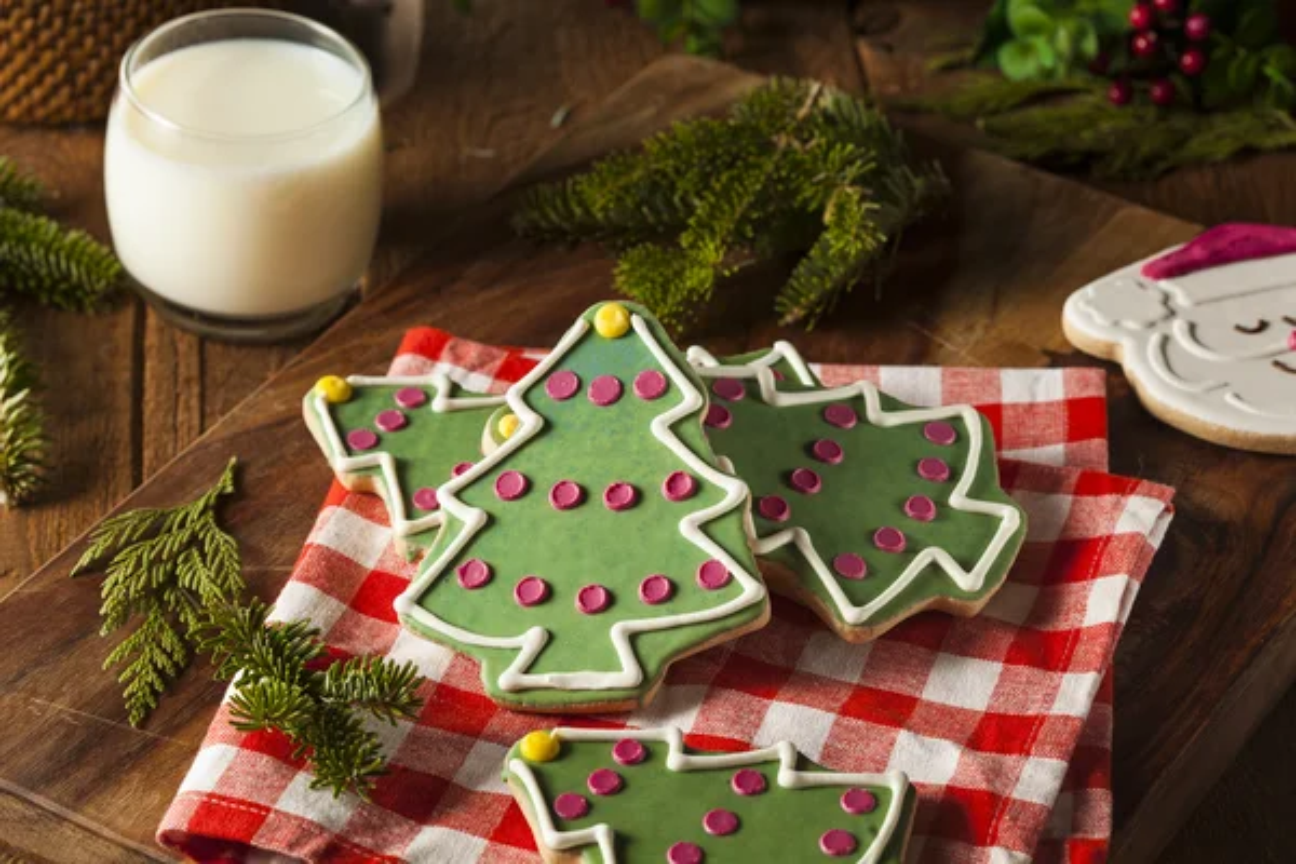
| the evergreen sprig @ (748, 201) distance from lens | 83.4 centimeters |
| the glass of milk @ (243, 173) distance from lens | 78.2 centimeters |
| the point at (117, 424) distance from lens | 81.6 centimeters |
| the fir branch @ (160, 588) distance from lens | 73.1 centimeters |
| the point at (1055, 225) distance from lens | 87.3 centimeters |
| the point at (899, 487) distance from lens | 72.7 centimeters |
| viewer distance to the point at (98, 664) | 71.3 centimeters |
